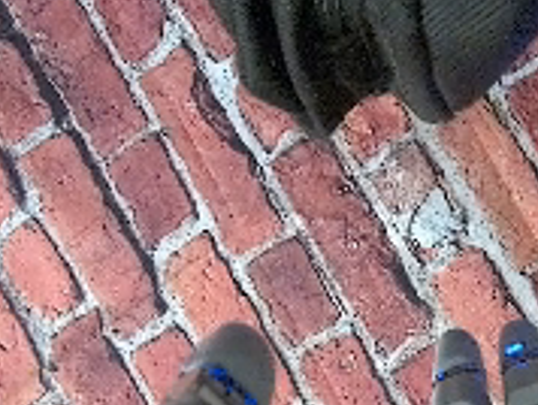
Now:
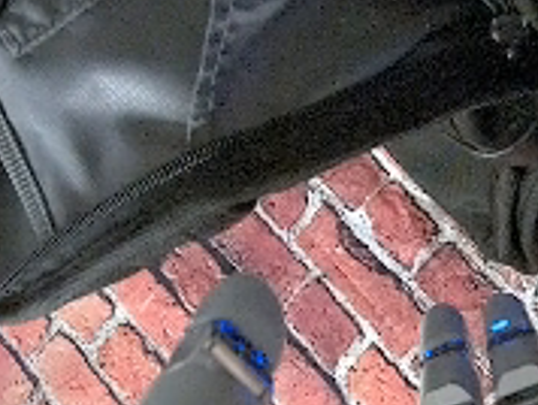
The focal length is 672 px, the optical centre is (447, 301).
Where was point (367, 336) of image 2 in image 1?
[201, 220]
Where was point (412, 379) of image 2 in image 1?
[244, 284]
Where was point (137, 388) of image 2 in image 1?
out of view
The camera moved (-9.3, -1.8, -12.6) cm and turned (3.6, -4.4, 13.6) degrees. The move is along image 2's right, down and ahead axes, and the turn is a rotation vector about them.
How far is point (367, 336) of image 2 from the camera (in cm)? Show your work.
In image 1: (201, 220)
Lens distortion: small, but non-square pixels can throw off triangulation
Depth by eye ≈ 75.8 cm
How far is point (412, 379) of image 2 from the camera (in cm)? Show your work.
In image 1: (244, 284)
Lens distortion: small, but non-square pixels can throw off triangulation
Depth by eye ≈ 74.7 cm
